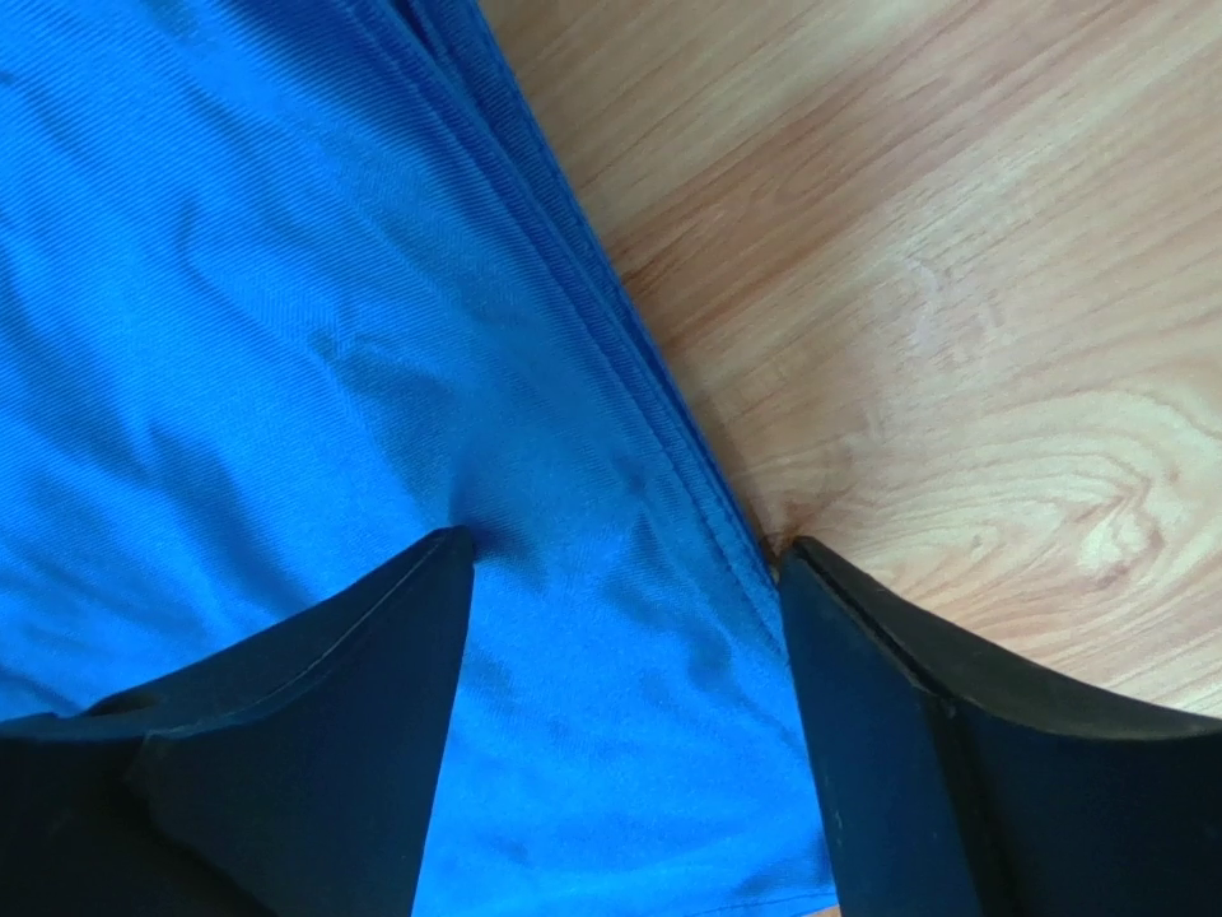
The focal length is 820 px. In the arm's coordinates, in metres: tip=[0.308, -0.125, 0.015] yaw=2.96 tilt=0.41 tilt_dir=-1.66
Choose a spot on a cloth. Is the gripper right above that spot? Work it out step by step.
Cloth: pixel (237, 339)
Spot straight below the gripper: (628, 545)
Offset right in the picture ≈ -0.063 m
Offset up in the picture ≈ 0.040 m
Picture right, in the arm's axes = (cos(yaw), sin(yaw)) = (cos(2.96), sin(2.96)) = (-0.984, 0.181)
Picture up, in the arm's axes = (-sin(yaw), cos(yaw)) = (-0.181, -0.984)
Move = offset right * picture right + offset up * picture up = -0.063 * (-0.984, 0.181) + 0.040 * (-0.181, -0.984) = (0.055, -0.051) m
Goal = tip + move = (0.308, -0.125) + (0.055, -0.051) = (0.363, -0.176) m
Length of the move = sqrt(0.055^2 + (-0.051)^2) = 0.075 m
Lined up (within 0.02 m)? 0.075 >= 0.02, so no
